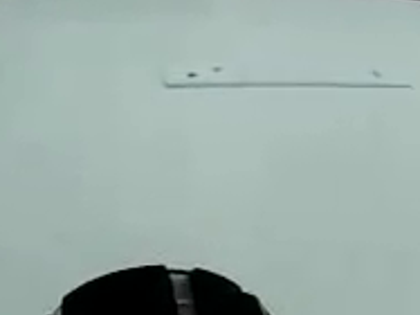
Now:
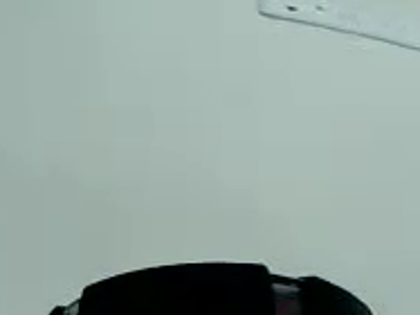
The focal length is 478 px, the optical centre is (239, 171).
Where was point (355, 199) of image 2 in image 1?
[265, 221]
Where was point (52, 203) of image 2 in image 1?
[29, 270]
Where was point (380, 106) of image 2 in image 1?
[279, 142]
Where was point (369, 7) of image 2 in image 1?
[264, 56]
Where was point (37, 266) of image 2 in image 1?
out of view
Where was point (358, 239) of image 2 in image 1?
[270, 251]
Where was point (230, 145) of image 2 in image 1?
[158, 199]
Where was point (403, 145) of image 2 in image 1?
[301, 170]
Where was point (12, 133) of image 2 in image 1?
out of view
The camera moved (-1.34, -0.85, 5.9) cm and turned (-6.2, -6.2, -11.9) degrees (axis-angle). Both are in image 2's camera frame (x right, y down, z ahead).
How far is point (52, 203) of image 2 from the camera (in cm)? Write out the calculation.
Match in image 1: (29, 270)
Lens distortion: too large to triangulate
Depth by eye ≈ 19.6 cm
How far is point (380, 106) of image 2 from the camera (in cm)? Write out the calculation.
Match in image 1: (279, 142)
Lens distortion: too large to triangulate
Depth by eye ≈ 29.3 cm
